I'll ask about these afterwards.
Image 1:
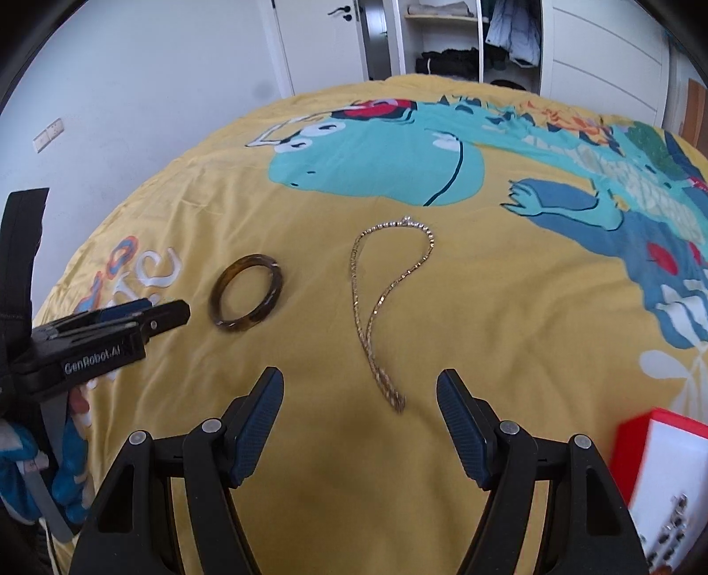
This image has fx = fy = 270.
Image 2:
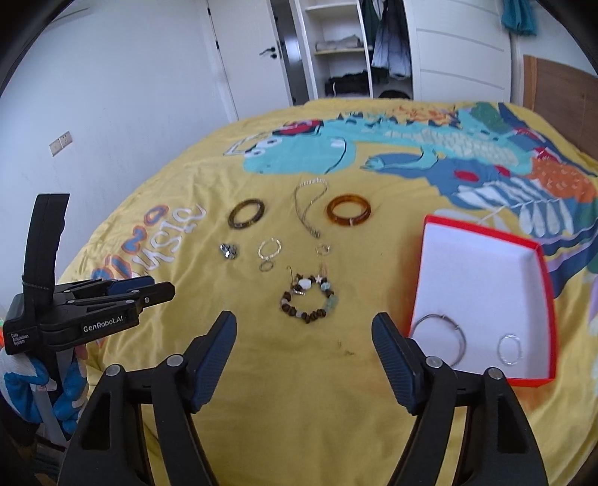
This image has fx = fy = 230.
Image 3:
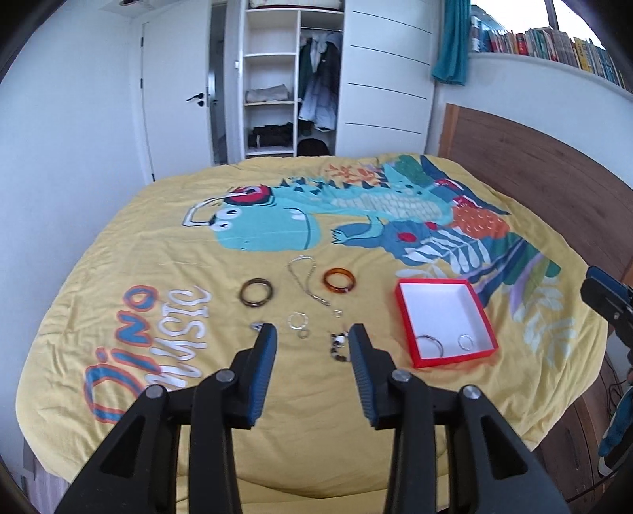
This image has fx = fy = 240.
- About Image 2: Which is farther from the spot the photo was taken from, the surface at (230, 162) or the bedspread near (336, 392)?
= surface at (230, 162)
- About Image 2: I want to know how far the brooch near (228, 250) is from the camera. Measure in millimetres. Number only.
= 369
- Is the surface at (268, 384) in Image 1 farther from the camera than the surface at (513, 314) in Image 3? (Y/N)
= N.
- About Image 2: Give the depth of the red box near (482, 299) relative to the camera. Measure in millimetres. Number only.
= 223
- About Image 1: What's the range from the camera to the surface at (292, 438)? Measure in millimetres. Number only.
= 149
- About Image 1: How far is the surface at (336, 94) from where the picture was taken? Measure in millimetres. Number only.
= 697
